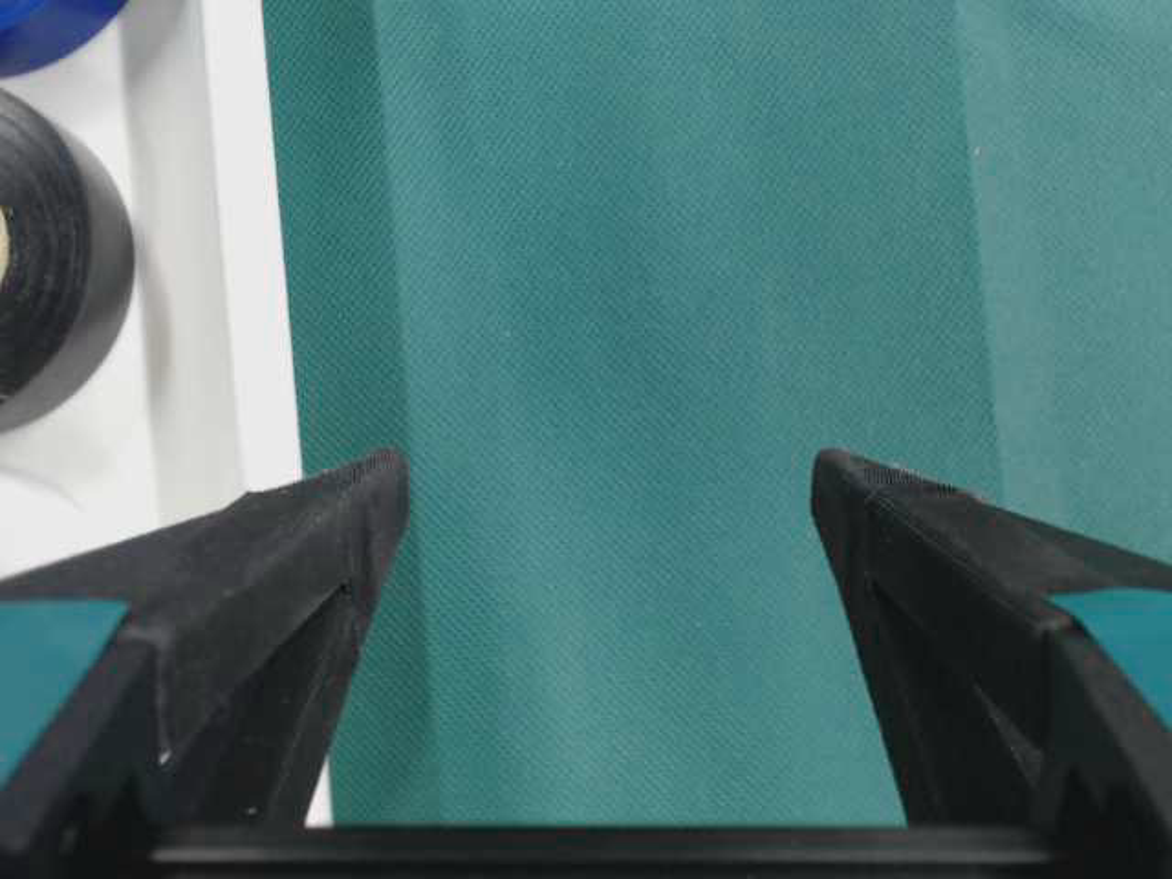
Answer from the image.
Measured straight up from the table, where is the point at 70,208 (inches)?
~0.8 inches
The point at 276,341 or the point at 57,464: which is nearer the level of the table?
the point at 57,464
